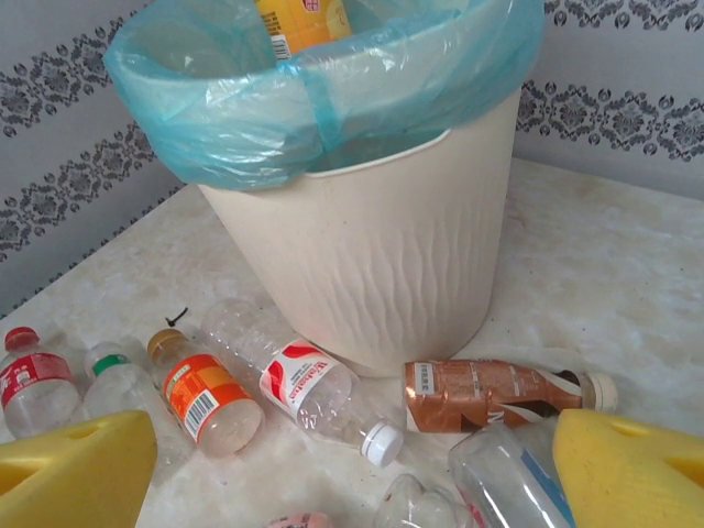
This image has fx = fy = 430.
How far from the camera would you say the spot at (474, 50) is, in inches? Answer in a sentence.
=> The range from the camera to the spot at (474, 50) is 8 inches.
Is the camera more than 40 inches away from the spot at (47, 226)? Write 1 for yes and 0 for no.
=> 0
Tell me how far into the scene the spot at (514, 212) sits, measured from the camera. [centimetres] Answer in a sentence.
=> From the viewpoint of this photo, the spot at (514, 212) is 52 centimetres away.
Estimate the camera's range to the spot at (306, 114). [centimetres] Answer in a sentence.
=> In camera coordinates, the spot at (306, 114) has a depth of 19 centimetres.
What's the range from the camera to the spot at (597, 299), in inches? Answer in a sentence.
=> The distance between the lens and the spot at (597, 299) is 17 inches.
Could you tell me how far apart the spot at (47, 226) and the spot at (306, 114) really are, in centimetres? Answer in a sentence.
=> The spot at (306, 114) lies at a distance from the spot at (47, 226) of about 63 centimetres.
